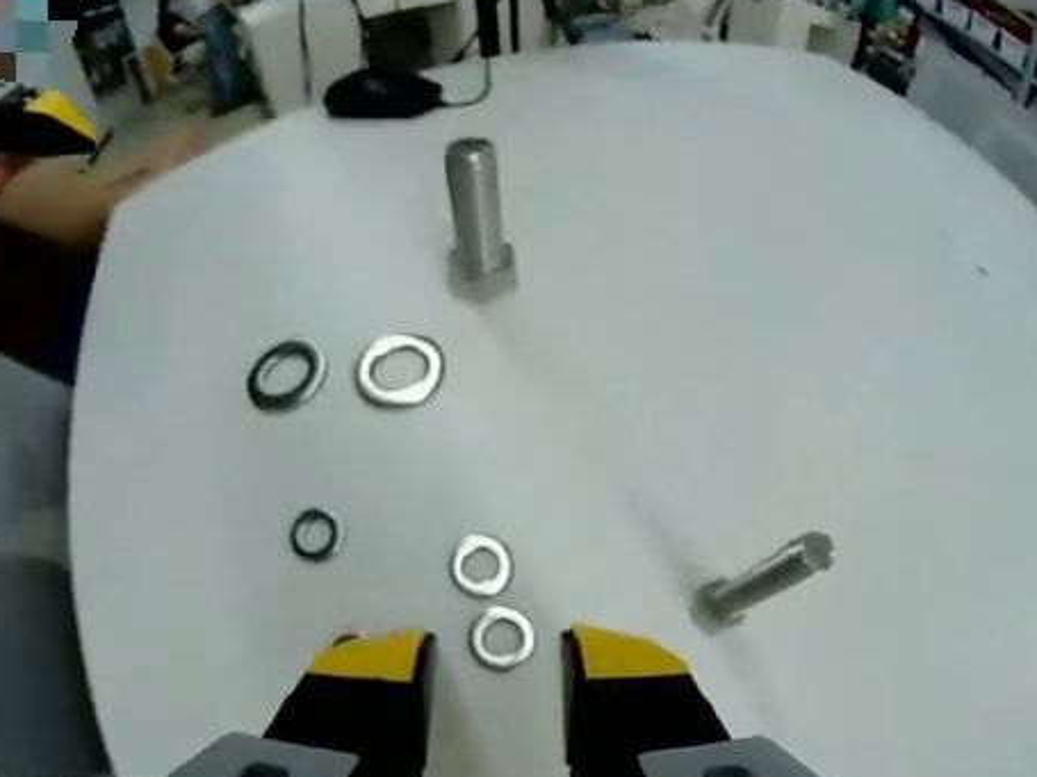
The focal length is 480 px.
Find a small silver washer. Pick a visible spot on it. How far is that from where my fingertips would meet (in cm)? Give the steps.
Where the fingertips would meet: at (492, 639), depth ≈ 12.5 cm
Small silver washer: at (406, 397), depth ≈ 17.7 cm
Forward = object depth − fingertip depth = 17.7 − 12.5 = 5.2 cm
Right of the fingertips ≈ -3.0 cm
Down from the fingertips ≈ -7.0 cm
Straight-line distance = √(forward² + right² + down²) = √(5.2² + (-3.0)² + (-7.0)²) = 9.2 cm
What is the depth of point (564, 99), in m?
0.33
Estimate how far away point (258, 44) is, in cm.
133.7
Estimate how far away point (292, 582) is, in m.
0.14
